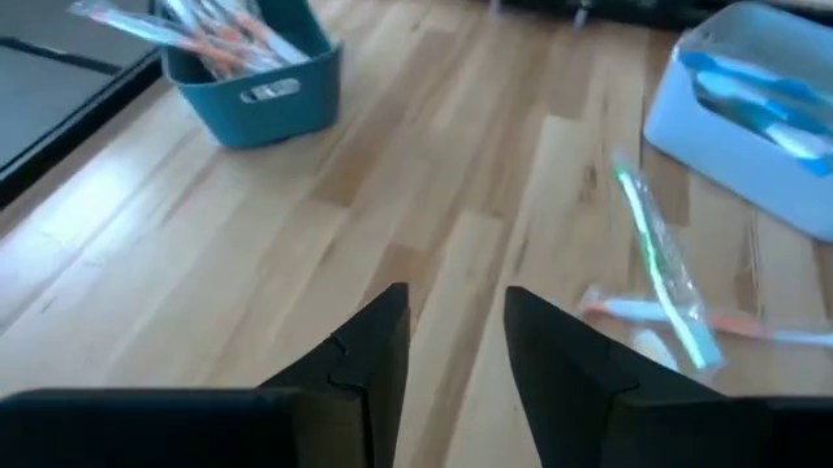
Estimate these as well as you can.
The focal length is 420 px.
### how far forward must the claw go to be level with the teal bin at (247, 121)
27.8 centimeters.

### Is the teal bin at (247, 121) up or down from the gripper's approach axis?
Up.

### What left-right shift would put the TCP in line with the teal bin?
Left 15.9 centimeters.

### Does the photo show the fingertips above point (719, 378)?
Yes.

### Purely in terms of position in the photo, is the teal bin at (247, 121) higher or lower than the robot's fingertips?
Higher.

